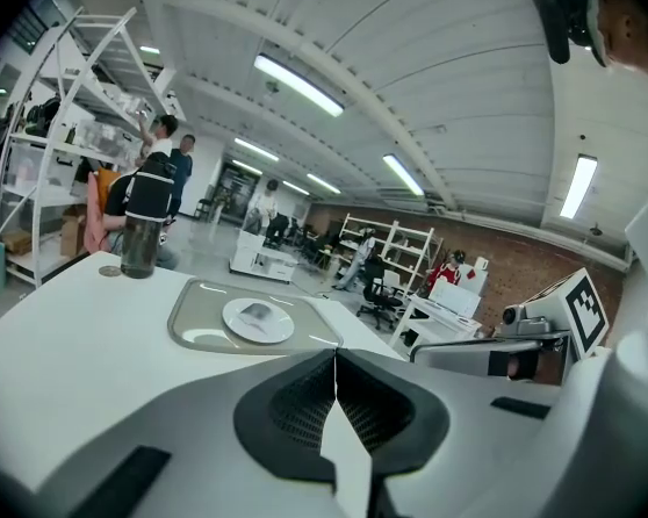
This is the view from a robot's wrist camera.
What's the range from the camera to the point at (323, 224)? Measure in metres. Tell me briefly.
It's 5.39 meters away.
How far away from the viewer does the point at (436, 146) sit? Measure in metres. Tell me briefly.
Approximately 2.10 meters.
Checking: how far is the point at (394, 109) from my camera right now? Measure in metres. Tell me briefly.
Estimated at 1.81 meters.
